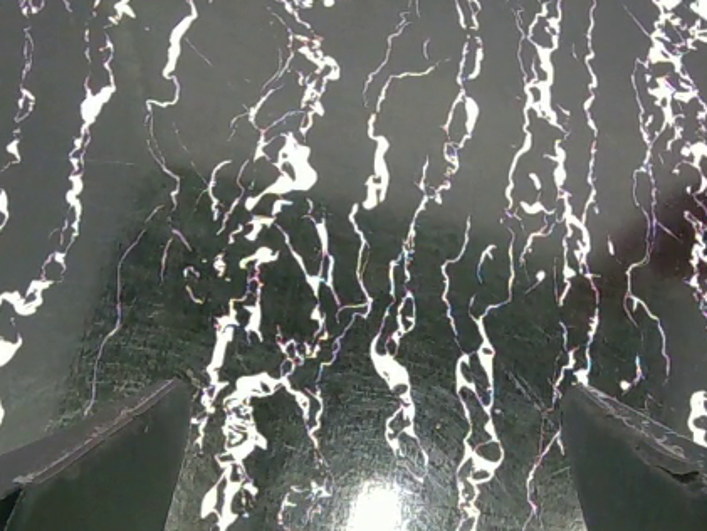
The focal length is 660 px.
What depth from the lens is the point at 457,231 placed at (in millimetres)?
428

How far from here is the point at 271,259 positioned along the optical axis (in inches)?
15.72

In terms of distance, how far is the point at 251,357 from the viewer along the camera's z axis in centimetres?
37.9

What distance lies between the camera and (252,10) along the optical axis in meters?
0.451

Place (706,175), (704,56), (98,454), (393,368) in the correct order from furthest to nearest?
1. (704,56)
2. (706,175)
3. (393,368)
4. (98,454)

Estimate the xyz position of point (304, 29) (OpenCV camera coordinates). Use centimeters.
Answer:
(-3.2, -15.8, 45.4)

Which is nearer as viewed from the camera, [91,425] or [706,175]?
[91,425]

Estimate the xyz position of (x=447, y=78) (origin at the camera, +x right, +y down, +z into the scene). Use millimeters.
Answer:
(66, -129, 463)

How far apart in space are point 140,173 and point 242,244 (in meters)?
0.074

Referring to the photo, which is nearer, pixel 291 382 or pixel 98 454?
pixel 98 454

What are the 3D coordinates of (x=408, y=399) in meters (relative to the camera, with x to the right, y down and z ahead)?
(0.033, 0.080, 0.388)

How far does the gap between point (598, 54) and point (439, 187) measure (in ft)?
0.581

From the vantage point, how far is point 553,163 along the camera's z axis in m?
0.458

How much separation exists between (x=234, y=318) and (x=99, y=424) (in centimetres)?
27.3

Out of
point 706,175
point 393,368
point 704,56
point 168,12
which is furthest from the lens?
point 704,56

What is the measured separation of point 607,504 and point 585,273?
13.30 inches

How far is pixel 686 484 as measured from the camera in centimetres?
8.7

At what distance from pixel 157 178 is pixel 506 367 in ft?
0.796

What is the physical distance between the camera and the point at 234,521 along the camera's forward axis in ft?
1.147

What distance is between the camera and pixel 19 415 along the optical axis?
1.141ft

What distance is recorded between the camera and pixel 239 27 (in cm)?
44.5

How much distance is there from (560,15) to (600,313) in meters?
0.231

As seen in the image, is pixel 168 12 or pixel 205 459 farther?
pixel 168 12
